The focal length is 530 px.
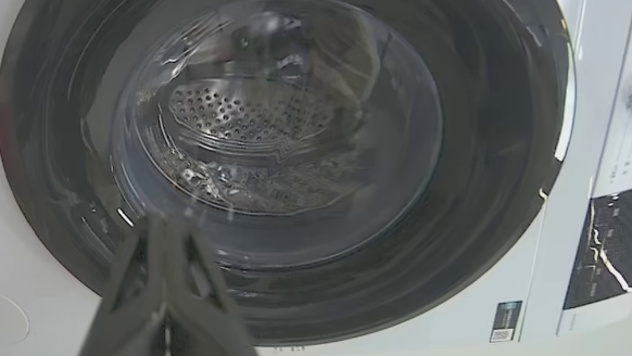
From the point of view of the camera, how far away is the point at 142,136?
1.648 ft

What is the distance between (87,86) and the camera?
43.5 cm

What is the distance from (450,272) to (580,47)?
232 mm

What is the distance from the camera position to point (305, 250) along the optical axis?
1.943 feet

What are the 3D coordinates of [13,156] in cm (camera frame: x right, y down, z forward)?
(-28.3, -1.9, 45.0)

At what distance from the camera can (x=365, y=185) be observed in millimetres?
562

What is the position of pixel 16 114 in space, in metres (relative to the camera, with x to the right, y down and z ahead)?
(-0.265, -0.057, 0.425)

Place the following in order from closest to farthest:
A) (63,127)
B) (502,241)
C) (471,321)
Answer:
(63,127), (502,241), (471,321)

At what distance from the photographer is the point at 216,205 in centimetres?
56.9

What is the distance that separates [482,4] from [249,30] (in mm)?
179

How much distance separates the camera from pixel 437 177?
53.9cm

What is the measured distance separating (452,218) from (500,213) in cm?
4.0

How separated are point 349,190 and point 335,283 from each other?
0.343ft

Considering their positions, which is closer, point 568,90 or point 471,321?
point 568,90

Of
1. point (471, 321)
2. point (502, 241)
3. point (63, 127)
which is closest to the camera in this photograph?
point (63, 127)

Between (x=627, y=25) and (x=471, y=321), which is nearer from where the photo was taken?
(x=627, y=25)

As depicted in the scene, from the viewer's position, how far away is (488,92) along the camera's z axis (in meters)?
0.476

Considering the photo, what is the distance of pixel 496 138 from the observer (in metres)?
0.500

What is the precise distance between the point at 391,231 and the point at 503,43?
214 mm

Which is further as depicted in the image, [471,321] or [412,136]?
[471,321]

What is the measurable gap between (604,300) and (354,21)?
42.9cm

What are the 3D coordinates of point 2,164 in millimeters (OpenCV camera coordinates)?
(-301, -12, 460)

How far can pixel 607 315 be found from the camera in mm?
676
